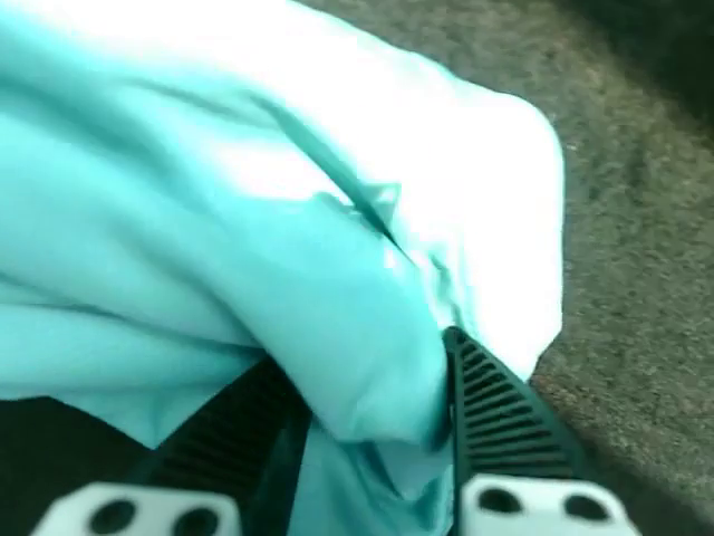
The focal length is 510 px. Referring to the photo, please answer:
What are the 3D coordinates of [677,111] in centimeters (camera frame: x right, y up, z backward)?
(7.7, 3.6, -12.0)

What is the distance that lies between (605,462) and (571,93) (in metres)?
0.108

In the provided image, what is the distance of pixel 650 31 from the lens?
0.117 meters

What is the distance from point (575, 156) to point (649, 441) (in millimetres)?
89

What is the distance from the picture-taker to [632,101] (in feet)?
0.397

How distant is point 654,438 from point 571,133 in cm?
9.4

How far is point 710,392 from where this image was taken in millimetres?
145

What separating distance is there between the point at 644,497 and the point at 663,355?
0.052 meters

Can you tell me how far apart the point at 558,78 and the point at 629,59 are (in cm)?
1.6

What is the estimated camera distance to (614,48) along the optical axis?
11.8 cm

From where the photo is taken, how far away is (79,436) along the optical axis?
0.158 metres

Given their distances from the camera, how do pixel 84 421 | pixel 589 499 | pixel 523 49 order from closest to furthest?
pixel 589 499, pixel 523 49, pixel 84 421

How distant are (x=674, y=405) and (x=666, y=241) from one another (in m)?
0.051

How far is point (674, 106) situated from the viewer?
0.120 metres

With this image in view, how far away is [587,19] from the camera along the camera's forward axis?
0.386 ft

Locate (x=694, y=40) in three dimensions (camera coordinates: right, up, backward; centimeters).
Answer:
(7.8, 5.0, -11.5)

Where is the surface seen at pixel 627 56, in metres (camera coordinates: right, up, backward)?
(0.064, 0.048, -0.118)

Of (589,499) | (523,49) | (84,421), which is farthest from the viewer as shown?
(84,421)

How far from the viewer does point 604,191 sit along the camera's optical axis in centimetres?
12.8

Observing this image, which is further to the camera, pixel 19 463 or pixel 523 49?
pixel 19 463

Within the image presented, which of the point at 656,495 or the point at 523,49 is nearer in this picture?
the point at 523,49

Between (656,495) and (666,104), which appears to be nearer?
(666,104)

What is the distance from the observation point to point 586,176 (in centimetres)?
12.8
